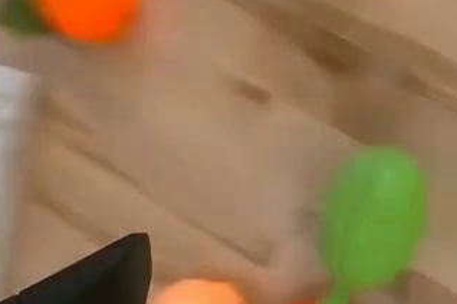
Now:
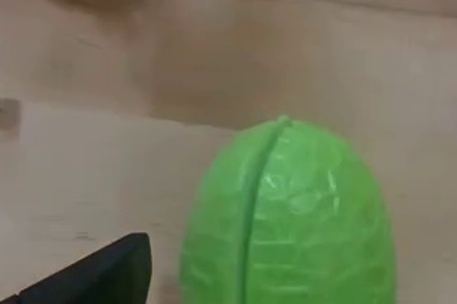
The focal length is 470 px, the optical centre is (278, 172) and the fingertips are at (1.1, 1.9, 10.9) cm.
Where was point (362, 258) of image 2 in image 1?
[408, 230]
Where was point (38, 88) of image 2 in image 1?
[283, 92]
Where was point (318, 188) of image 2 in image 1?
[401, 194]
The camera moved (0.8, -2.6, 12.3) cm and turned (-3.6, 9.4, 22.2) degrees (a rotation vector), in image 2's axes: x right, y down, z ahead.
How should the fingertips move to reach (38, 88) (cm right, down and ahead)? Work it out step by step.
Same point in image 1: (283, 92)
Lens distortion: small
Corrected for the turn = (283, 92) rotated by (3.6, -9.4, -22.2) degrees = (169, 80)
Disparity in x = 169 - 38 = 131 px
Pixels from centre = 169 - 278 = -109 px
Depth = (focal length * move right - pixels from centre * move ahead) / disparity = (470 * 0.8 - (-109) * 12.3) / 131 = (376 - (-1340.7)) / 131 = 1716.7 / 131 = 13.1 cm
Right of the camera = (x - centre x) * depth / focal length = (38 - 278) * 13.1 / 470 = -6.7 cm
Down from the camera = (y - centre y) * depth / focal length = (88 - 172) * 13.1 / 470 = -2.3 cm
From the fingertips = (right, down, depth) - fingertips = (-6.7, -2.3, 13.1) - (1.1, 1.9, 10.9) = (-7.8, -4.2, 2.2) cm
If I closed now, would that point be between the fingertips? no
